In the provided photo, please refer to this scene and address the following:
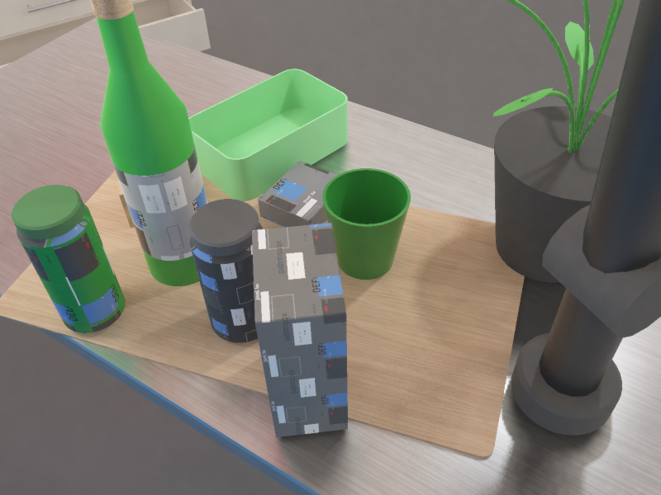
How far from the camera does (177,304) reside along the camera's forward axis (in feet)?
2.146

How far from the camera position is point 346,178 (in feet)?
2.152

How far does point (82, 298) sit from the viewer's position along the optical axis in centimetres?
58.9

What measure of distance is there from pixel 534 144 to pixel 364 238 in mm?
186

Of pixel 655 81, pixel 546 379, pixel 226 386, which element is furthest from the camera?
pixel 226 386

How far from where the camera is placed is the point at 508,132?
2.048ft

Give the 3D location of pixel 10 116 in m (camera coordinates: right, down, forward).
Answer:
(-0.456, -0.187, 0.908)

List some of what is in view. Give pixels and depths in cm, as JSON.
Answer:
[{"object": "box", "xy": [301, 327], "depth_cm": 44.2}, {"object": "bottle", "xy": [149, 147], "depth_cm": 54.4}, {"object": "jar", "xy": [226, 266], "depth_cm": 53.3}]

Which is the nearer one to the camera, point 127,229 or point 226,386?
point 226,386

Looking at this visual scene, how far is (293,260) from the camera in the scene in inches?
18.56

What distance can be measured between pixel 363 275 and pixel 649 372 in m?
0.283

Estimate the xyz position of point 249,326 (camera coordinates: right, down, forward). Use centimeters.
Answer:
(-7.5, 7.4, 59.7)

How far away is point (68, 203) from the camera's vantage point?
1.791 feet

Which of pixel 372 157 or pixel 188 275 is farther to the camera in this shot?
pixel 372 157

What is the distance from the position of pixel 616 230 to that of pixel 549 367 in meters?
0.174

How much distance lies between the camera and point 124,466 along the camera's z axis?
1.292 metres

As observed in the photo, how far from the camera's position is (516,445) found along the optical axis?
0.540 metres

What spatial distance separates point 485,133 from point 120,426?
1.392 meters
